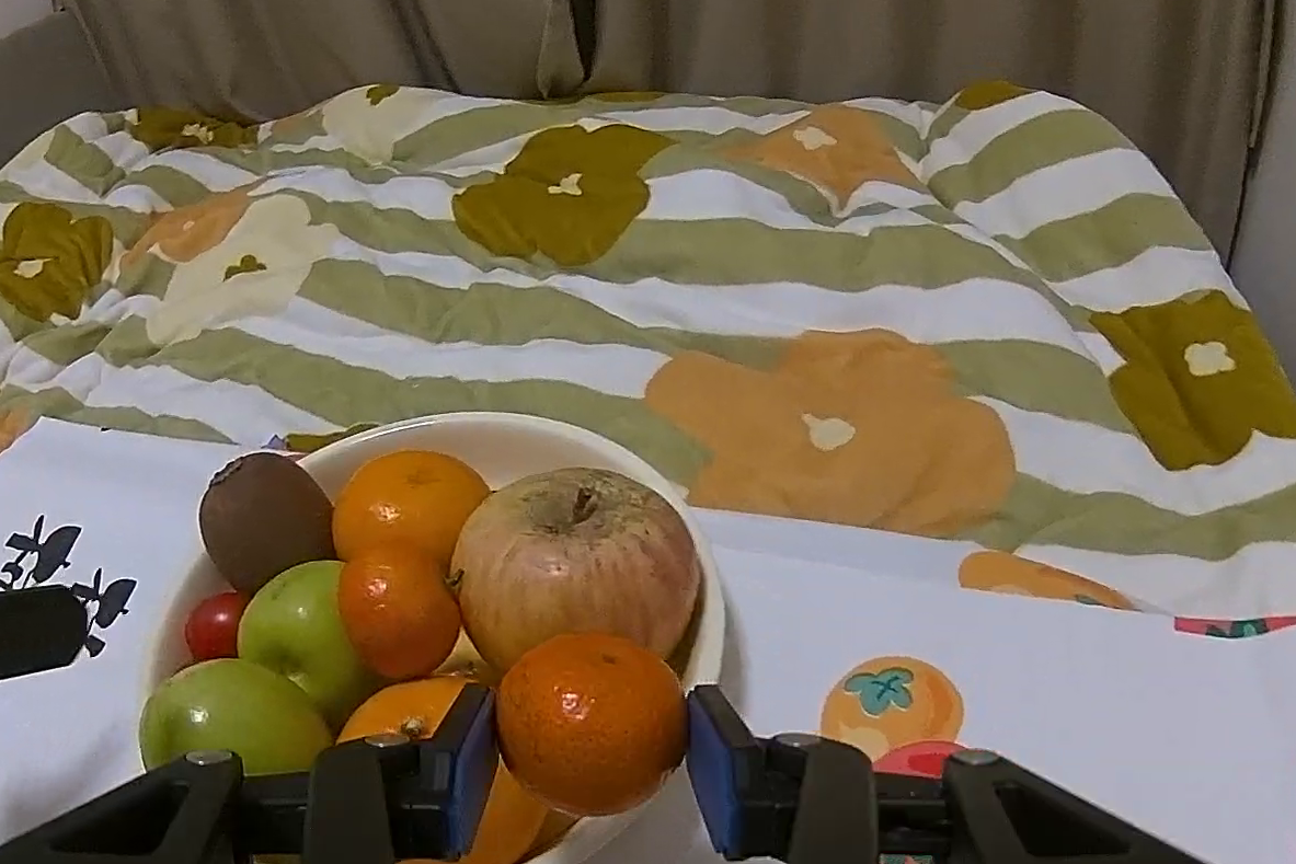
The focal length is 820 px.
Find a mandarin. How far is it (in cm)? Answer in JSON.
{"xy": [593, 714], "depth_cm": 13.2}
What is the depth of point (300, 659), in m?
0.23
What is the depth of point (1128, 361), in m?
0.59
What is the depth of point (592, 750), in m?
0.13
